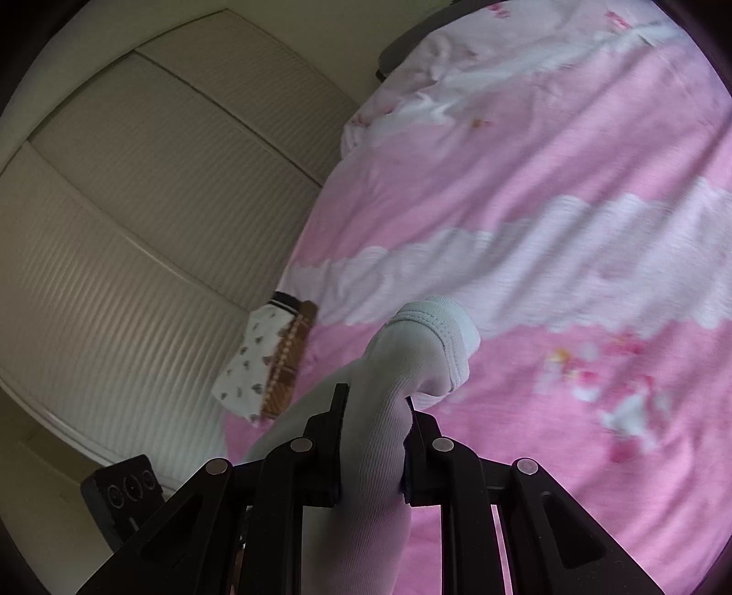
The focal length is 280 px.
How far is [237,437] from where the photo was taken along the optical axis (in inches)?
22.66

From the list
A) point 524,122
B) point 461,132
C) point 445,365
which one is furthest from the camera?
point 461,132

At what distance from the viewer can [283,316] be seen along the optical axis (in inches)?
19.92

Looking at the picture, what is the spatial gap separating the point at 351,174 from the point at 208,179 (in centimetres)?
96.2

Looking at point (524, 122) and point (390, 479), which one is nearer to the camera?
point (390, 479)

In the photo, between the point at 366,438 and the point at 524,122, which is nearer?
the point at 366,438

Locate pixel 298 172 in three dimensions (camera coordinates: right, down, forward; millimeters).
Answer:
(-416, -835, 1462)

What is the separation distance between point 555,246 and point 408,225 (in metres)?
0.223

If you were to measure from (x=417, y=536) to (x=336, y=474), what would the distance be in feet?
0.656

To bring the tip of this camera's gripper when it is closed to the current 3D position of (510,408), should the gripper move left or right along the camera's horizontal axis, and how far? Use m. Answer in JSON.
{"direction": "right", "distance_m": 0.117}

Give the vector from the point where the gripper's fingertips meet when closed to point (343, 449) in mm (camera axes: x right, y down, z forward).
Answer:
(-9, 4, -52)

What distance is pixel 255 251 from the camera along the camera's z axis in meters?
1.292

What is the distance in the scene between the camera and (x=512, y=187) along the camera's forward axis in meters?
0.261

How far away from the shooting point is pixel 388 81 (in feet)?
1.931

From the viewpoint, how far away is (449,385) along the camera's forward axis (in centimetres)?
10.8

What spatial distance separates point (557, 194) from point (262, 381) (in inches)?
20.17

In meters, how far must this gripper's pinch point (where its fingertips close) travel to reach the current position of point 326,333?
0.343

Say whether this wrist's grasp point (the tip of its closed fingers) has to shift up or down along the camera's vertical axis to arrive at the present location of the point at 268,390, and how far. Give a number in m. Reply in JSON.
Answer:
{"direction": "down", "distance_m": 0.099}

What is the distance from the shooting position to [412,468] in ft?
0.234

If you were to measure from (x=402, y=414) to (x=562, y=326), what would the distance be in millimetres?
196

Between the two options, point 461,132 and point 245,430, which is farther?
point 245,430

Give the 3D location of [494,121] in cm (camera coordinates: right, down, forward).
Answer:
(18.7, -28.8, 31.7)

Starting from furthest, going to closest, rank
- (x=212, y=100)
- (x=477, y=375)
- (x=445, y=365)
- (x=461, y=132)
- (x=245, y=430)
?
(x=212, y=100), (x=245, y=430), (x=461, y=132), (x=477, y=375), (x=445, y=365)

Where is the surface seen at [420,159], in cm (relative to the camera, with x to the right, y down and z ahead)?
(9.0, -27.1, 43.3)

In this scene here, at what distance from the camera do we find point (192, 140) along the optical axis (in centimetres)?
102.7

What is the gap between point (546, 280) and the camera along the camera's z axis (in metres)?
0.219

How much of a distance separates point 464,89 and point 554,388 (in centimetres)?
51.0
